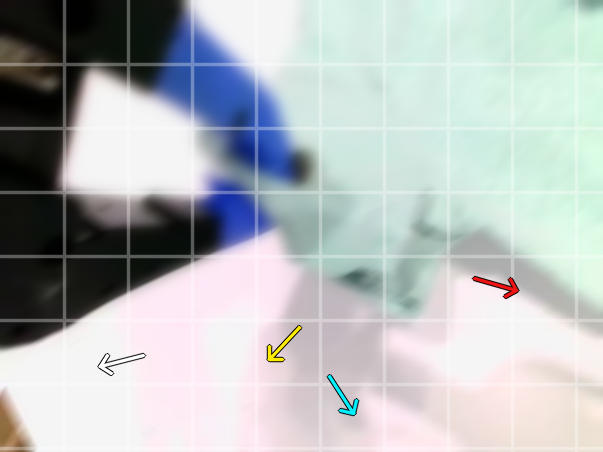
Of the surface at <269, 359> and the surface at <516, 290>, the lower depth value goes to the surface at <516, 290>.
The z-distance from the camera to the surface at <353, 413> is 0.150 m.
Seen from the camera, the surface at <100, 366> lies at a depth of 0.236 m.
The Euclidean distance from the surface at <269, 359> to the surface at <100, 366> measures 0.133 m.
